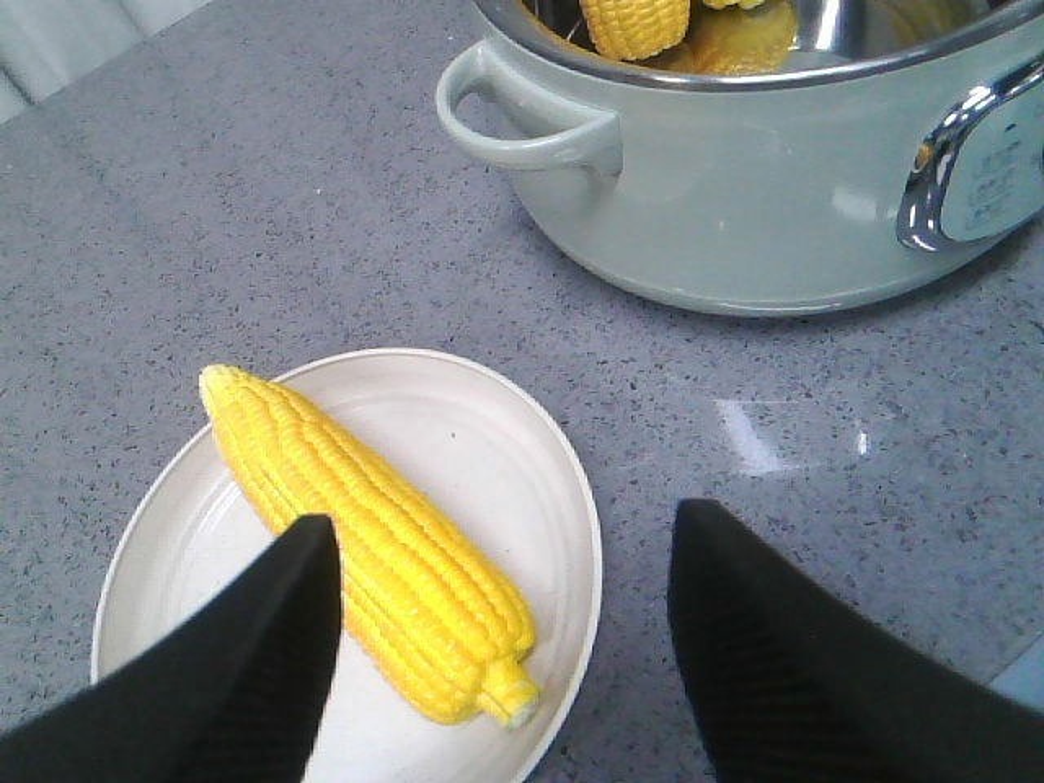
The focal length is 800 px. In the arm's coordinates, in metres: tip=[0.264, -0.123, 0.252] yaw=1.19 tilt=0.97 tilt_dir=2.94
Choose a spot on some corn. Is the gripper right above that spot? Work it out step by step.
Corn: at (444, 623)
Going straight down, the gripper lands at: (629, 734)
Offset right in the picture ~ -0.053 m
Offset up in the picture ~ 0.028 m
Picture right, in the arm's axes = (cos(yaw), sin(yaw)) = (cos(1.19), sin(1.19)) = (0.372, 0.928)
Picture up, in the arm's axes = (-sin(yaw), cos(yaw)) = (-0.928, 0.372)
Move = offset right * picture right + offset up * picture up = -0.053 * (0.372, 0.928) + 0.028 * (-0.928, 0.372) = (-0.046, -0.039) m
Target = tip + move = (0.264, -0.123) + (-0.046, -0.039) = (0.218, -0.162) m
Distance to move = sqrt((-0.046)**2 + (-0.039)**2) = 0.060 m
Lined up (within 0.02 m)? 0.060 >= 0.02, so no
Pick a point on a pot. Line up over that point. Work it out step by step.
Pot: at (832, 180)
Going straight down, the gripper lands at: (629, 734)
Offset right in the picture ~ 0.086 m
Offset up in the picture ~ 0.148 m
Picture right, in the arm's axes = (cos(yaw), sin(yaw)) = (cos(1.19), sin(1.19)) = (0.372, 0.928)
Picture up, in the arm's axes = (-sin(yaw), cos(yaw)) = (-0.928, 0.372)
Move = offset right * picture right + offset up * picture up = 0.086 * (0.372, 0.928) + 0.148 * (-0.928, 0.372) = (-0.105, 0.135) m
Target = tip + move = (0.264, -0.123) + (-0.105, 0.135) = (0.159, 0.012) m
Distance to move = sqrt((-0.105)**2 + 0.135**2) = 0.171 m
Lined up to begin with (within 0.02 m)? 0.171 >= 0.02, so no
